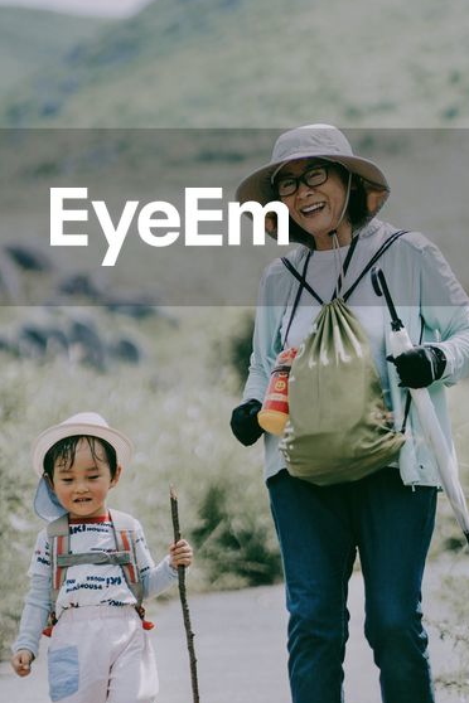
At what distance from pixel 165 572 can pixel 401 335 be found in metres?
1.05

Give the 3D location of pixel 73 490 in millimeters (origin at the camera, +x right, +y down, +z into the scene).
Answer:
(-499, 432, 6935)

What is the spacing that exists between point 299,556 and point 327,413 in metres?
0.47

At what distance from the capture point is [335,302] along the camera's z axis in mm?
6554

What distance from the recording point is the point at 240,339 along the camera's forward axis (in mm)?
27297

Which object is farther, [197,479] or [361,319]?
[197,479]

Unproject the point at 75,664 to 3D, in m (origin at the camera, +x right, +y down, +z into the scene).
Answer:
(-0.48, 0.95, 6.81)

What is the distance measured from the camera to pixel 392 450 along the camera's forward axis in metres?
6.38

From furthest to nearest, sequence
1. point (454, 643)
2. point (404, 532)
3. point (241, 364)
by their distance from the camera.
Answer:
point (241, 364) → point (454, 643) → point (404, 532)

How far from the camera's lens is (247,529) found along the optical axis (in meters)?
18.7

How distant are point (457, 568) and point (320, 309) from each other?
9231 mm

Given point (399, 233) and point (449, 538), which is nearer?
point (399, 233)

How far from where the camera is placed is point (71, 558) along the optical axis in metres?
6.89

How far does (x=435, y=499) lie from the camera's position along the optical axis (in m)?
6.56

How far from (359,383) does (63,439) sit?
1.10m

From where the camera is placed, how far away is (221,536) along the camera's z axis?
18887mm

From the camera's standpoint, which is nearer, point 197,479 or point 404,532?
point 404,532

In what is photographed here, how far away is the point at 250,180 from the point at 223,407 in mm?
15877

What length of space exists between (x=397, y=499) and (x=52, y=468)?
118 centimetres

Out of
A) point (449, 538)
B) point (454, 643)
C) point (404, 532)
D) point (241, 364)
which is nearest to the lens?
point (404, 532)

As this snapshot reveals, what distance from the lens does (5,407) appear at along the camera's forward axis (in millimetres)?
15472

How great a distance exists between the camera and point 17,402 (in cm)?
1572

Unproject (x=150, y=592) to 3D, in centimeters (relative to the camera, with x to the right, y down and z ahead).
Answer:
(-26, 75, 695)
